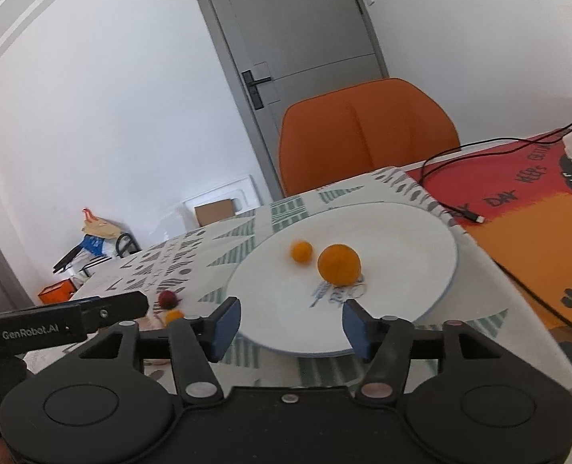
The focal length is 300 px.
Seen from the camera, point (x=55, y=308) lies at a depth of 12.6 centimeters.
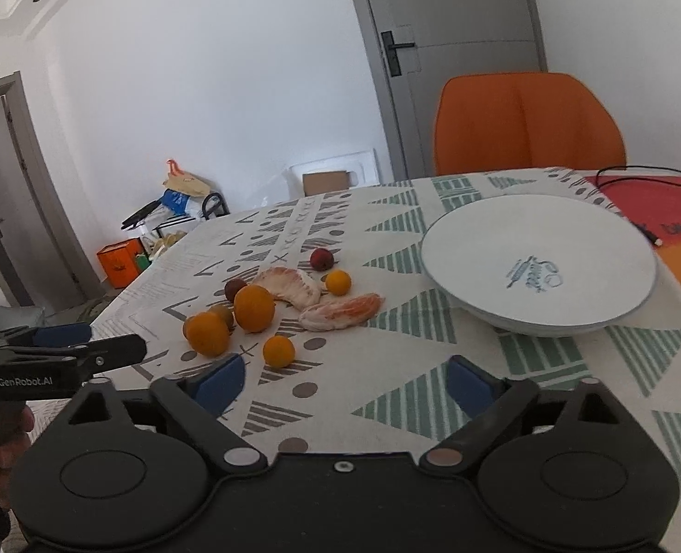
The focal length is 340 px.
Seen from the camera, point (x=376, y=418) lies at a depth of 19.5 centimeters.
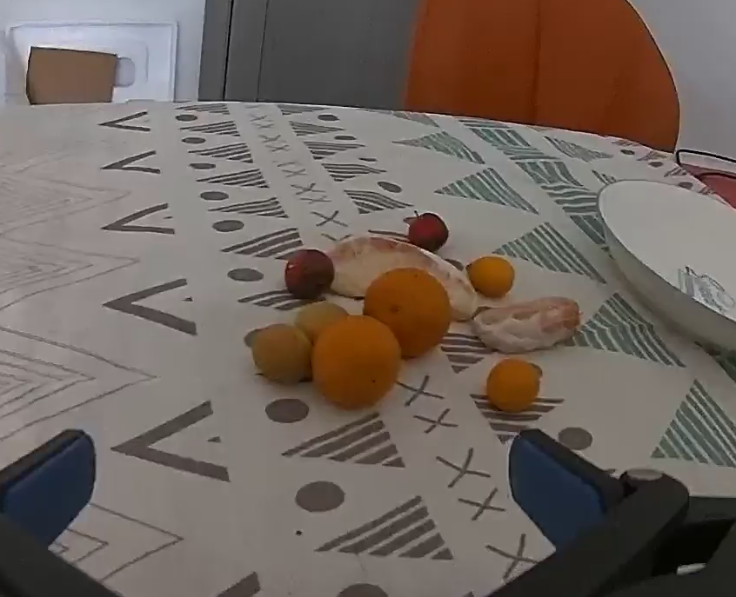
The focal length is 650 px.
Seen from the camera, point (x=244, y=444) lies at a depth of 24.8 centimeters.
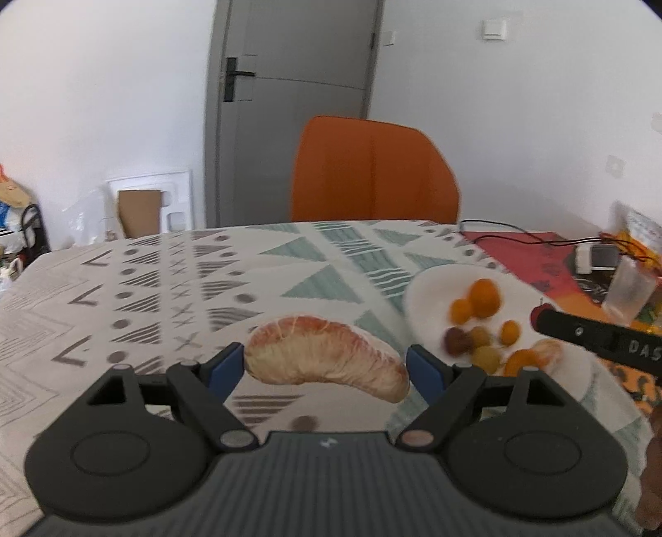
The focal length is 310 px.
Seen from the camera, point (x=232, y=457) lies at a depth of 5.2 centimeters.
